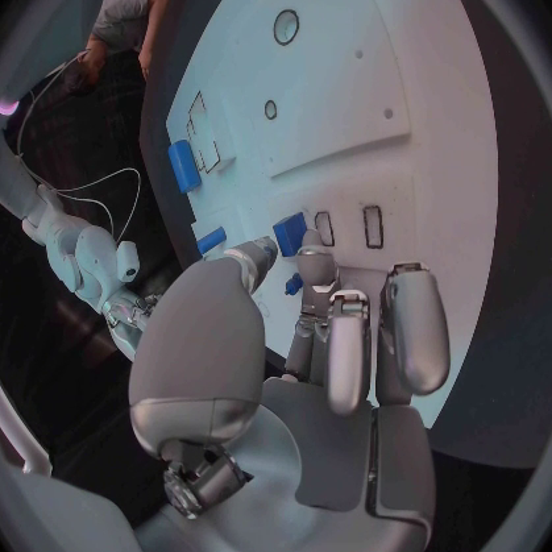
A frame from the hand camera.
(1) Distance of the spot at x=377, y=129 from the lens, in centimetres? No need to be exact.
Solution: 8 cm
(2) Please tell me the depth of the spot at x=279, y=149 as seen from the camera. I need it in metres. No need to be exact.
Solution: 0.13 m
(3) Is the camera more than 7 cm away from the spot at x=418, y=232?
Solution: yes
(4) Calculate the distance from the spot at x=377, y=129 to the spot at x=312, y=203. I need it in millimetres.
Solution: 64 mm
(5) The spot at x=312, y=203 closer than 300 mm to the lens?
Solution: yes
